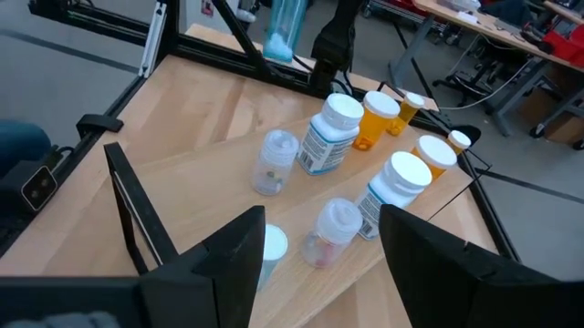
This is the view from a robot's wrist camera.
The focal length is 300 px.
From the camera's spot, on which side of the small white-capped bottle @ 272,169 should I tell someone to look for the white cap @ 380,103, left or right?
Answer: right
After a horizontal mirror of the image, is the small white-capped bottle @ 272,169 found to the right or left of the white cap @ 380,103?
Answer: right
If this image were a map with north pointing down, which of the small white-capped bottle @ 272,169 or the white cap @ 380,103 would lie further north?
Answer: the small white-capped bottle
